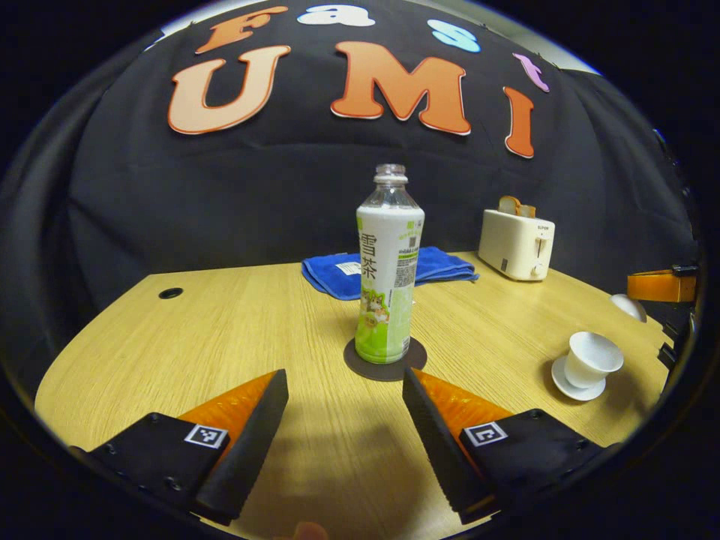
How far does the counter at (222, 330) sit from the spot at pixel (262, 430) in cm? A rough figure will do.
Around 26cm
How much distance separates the camera from the dark round coaster at (357, 360) in cm? A rough figure will do.
Around 26cm
I'm trying to figure out if the spot at pixel (540, 273) or the spot at pixel (410, 352) is closer to the camera. Which?
The spot at pixel (410, 352)
So which is further, the spot at pixel (194, 318) or the spot at pixel (361, 142)?
The spot at pixel (361, 142)
the depth at the counter at (222, 330) in cm? A rough figure will do.
Around 30cm
closer to camera: the spot at pixel (178, 302) or the spot at pixel (262, 430)?
The spot at pixel (262, 430)
